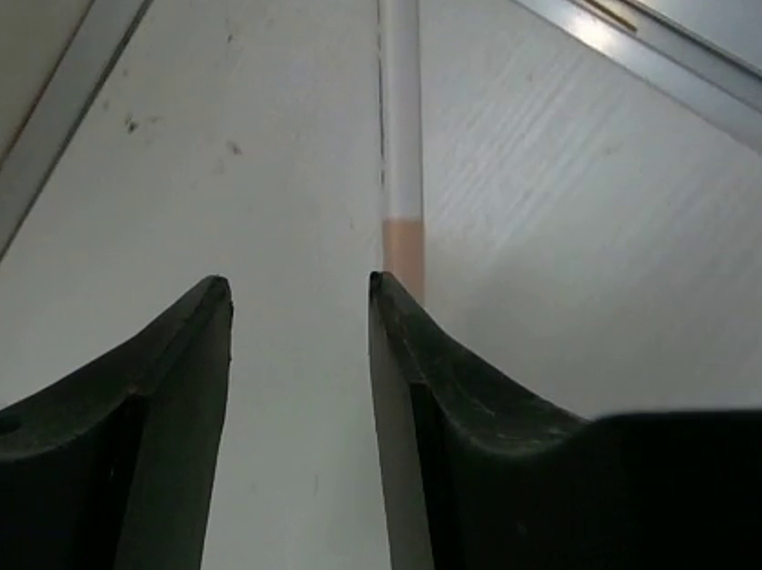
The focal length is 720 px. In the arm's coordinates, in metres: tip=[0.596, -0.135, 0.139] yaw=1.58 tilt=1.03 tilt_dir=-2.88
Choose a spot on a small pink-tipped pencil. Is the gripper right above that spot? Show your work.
Small pink-tipped pencil: pixel (403, 235)
Going straight down, the gripper lands at: (419, 282)
Offset right in the picture ≈ -0.004 m
Offset up in the picture ≈ 0.016 m
Picture right, in the arm's axes = (cos(yaw), sin(yaw)) = (cos(1.58), sin(1.58)) = (-0.009, 1.000)
Picture up, in the arm's axes = (-sin(yaw), cos(yaw)) = (-1.000, -0.009)
Move = offset right * picture right + offset up * picture up = -0.004 * (-0.009, 1.000) + 0.016 * (-1.000, -0.009) = (-0.016, -0.004) m
Target = tip + move = (0.596, -0.135) + (-0.016, -0.004) = (0.580, -0.139) m
Distance to move = sqrt((-0.016)^2 + (-0.004)^2) = 0.016 m
Lined up (within 0.02 m)? 0.016 < 0.02, so yes
